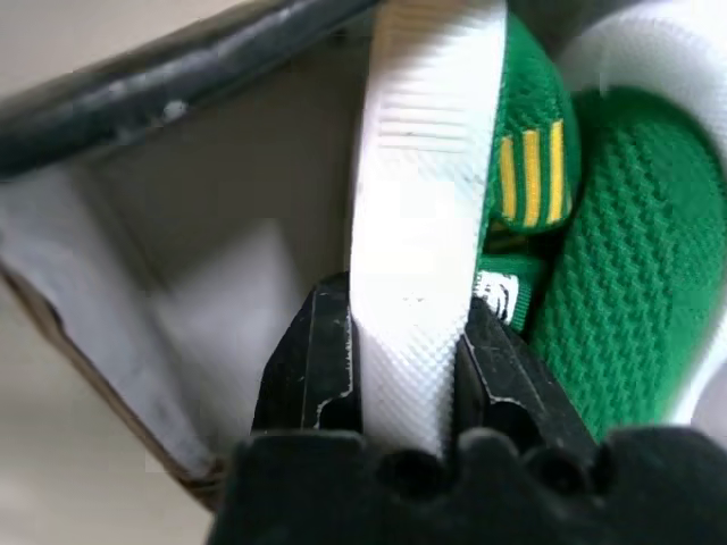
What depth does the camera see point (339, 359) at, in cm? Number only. 6.3
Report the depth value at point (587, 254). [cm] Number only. 7.8
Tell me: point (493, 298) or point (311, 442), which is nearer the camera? point (311, 442)
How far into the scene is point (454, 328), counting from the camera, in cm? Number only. 6.8
